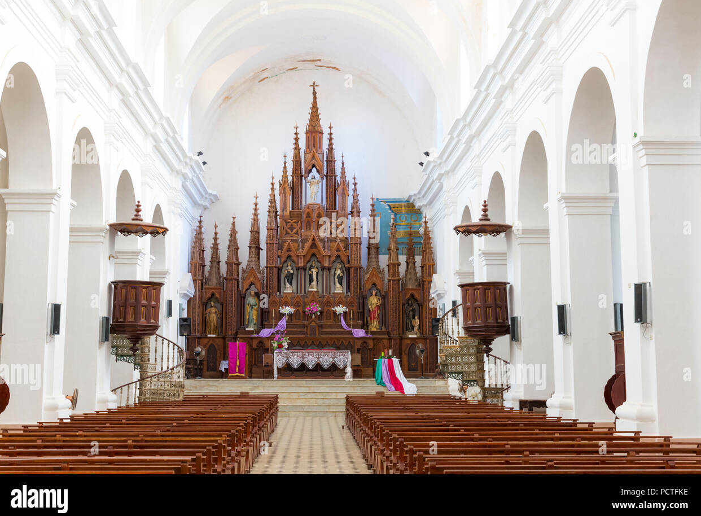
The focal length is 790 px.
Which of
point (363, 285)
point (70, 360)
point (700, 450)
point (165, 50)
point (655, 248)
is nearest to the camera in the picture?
point (700, 450)

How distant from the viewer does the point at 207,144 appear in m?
24.1

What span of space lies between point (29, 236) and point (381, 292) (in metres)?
13.1

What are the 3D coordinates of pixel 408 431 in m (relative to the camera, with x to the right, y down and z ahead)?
(0.52, 1.54, 7.09)

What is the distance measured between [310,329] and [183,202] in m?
4.74

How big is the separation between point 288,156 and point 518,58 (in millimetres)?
12617

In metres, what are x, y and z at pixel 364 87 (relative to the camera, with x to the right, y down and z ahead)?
(0.43, -5.26, 24.54)

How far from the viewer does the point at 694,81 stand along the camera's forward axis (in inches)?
308

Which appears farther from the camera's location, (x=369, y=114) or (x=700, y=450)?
(x=369, y=114)

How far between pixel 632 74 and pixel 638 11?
640 mm

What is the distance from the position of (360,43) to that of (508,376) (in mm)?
11196

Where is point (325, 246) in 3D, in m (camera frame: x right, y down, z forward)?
(-0.71, -0.33, 22.44)

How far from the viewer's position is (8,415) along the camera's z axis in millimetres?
9674

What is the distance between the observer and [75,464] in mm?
4464

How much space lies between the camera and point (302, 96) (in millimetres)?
24524

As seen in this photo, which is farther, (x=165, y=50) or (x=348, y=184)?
(x=348, y=184)

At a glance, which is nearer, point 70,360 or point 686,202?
point 686,202

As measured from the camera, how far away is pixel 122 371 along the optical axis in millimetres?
15441

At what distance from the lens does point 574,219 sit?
405 inches

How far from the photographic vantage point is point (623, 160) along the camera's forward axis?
8211 mm

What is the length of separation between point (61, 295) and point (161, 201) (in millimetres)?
7619

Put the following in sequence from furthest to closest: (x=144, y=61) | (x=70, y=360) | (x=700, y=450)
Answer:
(x=144, y=61)
(x=70, y=360)
(x=700, y=450)

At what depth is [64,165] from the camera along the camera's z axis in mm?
10716
